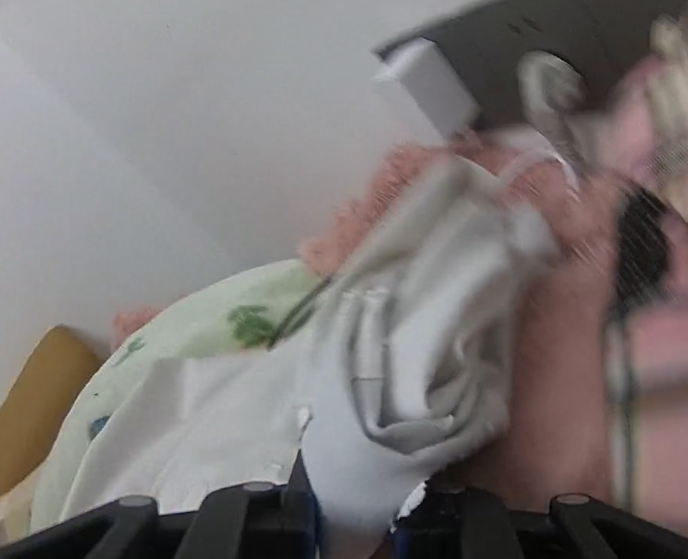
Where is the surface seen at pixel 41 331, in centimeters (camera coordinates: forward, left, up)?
(111.4, 66.5, -10.3)

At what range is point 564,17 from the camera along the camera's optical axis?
0.820 ft

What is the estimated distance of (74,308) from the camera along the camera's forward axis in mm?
1147

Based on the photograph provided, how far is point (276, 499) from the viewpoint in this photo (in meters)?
0.098

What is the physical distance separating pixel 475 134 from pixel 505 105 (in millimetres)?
35

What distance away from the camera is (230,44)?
51.5 cm

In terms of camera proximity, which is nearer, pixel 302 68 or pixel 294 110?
pixel 302 68

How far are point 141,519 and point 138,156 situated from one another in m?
1.115

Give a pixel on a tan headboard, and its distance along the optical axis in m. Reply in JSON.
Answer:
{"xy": [4, 436], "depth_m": 0.998}

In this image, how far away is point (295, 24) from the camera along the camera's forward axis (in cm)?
42.9

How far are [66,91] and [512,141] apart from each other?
100.9cm

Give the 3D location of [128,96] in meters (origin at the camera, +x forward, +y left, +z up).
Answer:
(0.827, 0.341, 0.297)

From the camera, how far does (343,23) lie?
1.290 feet

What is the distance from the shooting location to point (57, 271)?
3.701ft

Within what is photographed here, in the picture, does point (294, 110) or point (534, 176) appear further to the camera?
point (294, 110)

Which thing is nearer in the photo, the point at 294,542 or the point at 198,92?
the point at 294,542

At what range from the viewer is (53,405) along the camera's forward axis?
1024mm

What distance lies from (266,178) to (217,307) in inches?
13.70
